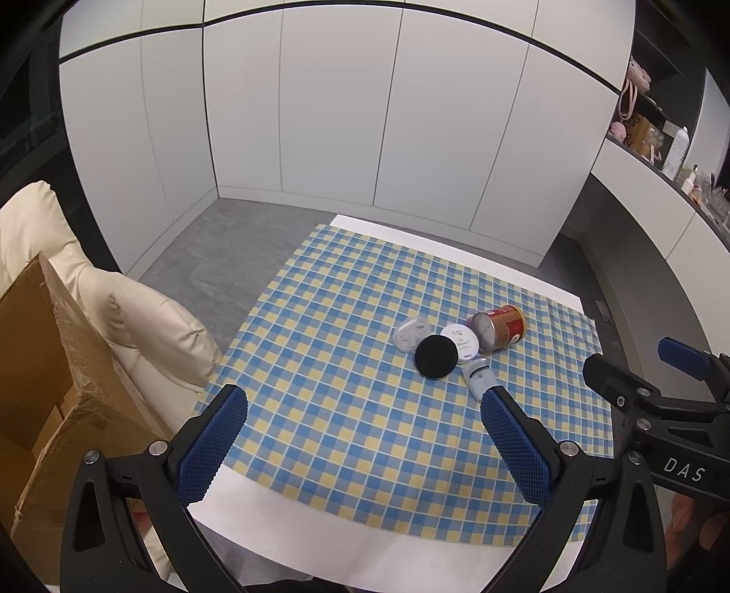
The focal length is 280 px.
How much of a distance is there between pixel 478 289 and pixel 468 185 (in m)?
0.825

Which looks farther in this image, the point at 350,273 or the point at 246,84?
the point at 246,84

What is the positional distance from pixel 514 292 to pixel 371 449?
14.00 inches

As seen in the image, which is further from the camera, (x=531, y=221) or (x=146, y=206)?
(x=531, y=221)

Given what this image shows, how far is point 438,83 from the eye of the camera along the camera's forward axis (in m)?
0.748

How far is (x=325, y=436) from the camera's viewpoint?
267 millimetres

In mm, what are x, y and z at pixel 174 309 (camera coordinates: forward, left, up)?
(270, 217, -1)

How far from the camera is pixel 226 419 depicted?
0.283 feet

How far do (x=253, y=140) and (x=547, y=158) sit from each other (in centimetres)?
129.0

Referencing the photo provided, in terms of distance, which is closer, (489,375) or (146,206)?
(489,375)

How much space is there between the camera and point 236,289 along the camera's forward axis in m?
0.957

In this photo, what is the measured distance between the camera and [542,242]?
1131 mm

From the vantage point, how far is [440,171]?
1030 mm

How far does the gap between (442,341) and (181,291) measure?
999 millimetres

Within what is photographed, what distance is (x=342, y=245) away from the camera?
0.462 metres

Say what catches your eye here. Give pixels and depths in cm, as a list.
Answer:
- table [320,538]: 19.8 cm
- cream cushion [151,333]: 26.7 cm

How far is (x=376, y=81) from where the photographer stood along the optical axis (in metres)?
0.795

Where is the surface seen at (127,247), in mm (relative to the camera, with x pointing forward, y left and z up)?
(818, 955, 245)
